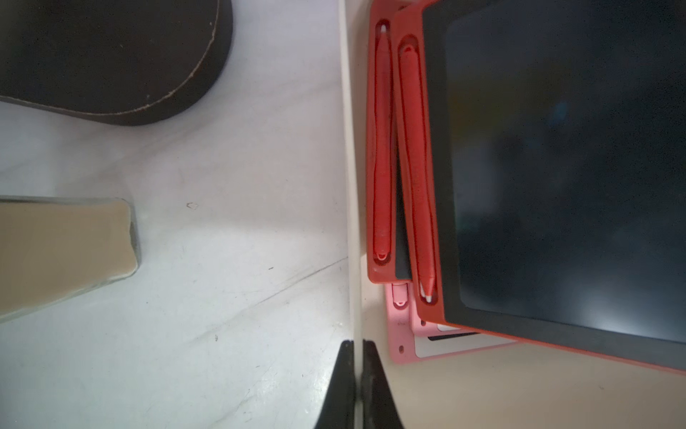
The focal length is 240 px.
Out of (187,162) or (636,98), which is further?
(187,162)

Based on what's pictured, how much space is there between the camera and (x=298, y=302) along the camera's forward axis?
0.507ft

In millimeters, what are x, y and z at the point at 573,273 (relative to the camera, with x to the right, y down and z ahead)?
(83, 21, 90)

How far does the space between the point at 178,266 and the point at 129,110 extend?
8.3cm

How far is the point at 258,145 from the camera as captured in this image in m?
0.147

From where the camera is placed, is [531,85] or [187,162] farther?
[187,162]

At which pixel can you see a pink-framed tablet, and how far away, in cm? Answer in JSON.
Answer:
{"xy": [399, 334], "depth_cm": 14.9}

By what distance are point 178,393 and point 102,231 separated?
3.99 inches

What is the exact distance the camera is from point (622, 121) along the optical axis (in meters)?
0.081

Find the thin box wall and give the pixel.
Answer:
(350, 167)

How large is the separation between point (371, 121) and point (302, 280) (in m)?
0.100

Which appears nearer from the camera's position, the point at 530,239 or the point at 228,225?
the point at 530,239

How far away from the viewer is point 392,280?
4.91 inches

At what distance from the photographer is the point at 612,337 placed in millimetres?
85

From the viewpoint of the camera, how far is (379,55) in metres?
0.128

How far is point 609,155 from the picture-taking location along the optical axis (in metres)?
0.083

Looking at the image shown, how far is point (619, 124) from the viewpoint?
0.268ft

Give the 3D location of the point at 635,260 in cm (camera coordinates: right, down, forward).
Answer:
(9.6, 1.5, 8.1)

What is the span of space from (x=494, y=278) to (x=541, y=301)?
1.8 cm

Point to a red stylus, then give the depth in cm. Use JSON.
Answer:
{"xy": [382, 148], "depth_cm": 12.6}
